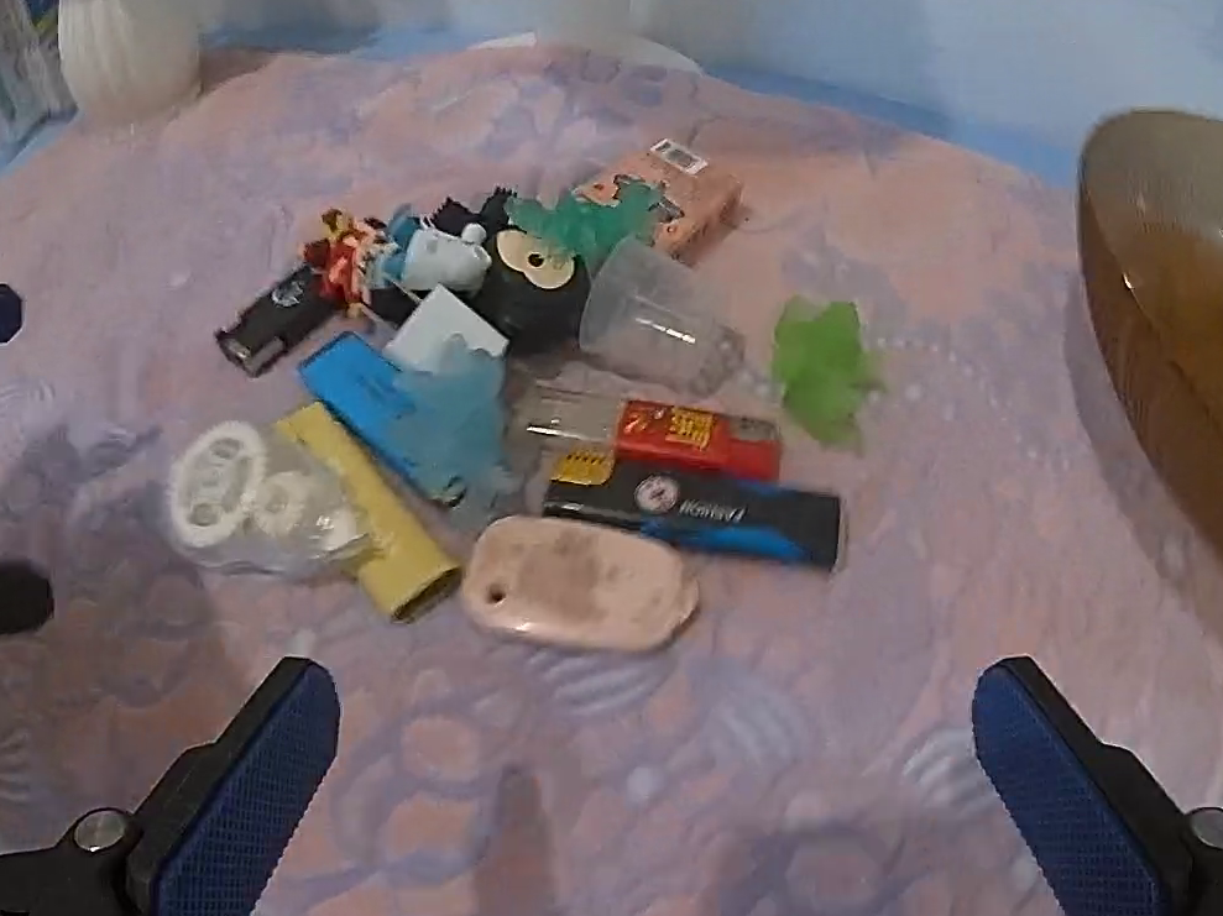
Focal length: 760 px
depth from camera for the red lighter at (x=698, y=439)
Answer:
21.7 centimetres from the camera.
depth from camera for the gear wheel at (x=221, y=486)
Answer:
19.7 centimetres from the camera.
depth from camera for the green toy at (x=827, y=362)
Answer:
22.9 centimetres from the camera.
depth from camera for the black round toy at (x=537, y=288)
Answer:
22.8 centimetres from the camera.
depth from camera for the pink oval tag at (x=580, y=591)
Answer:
18.8 centimetres from the camera.
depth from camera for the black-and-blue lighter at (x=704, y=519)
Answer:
20.1 centimetres from the camera.
